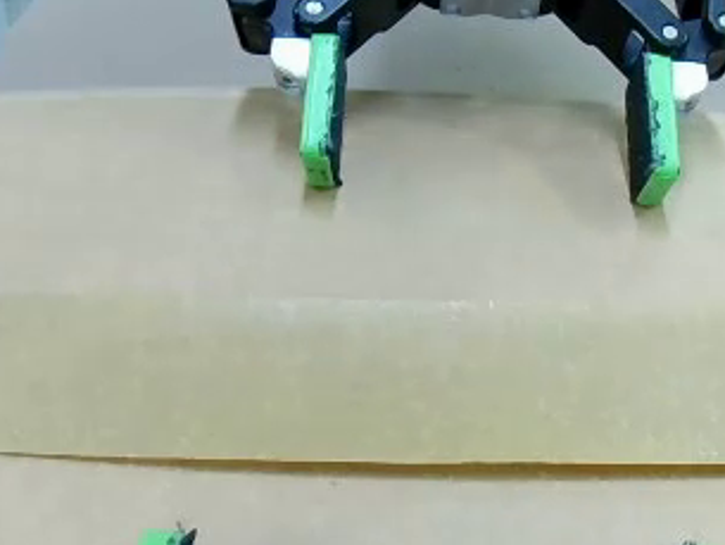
Depth ordering question: pixel (486, 184) in front of pixel (300, 384) relative to the camera?
Answer:
No
For this image, is the camera closer to pixel (721, 296) or not, when compared with pixel (360, 10)?
Answer:
Yes
distance from camera to pixel (317, 284), in mm? Roughly is fine.
Answer:
203 millimeters
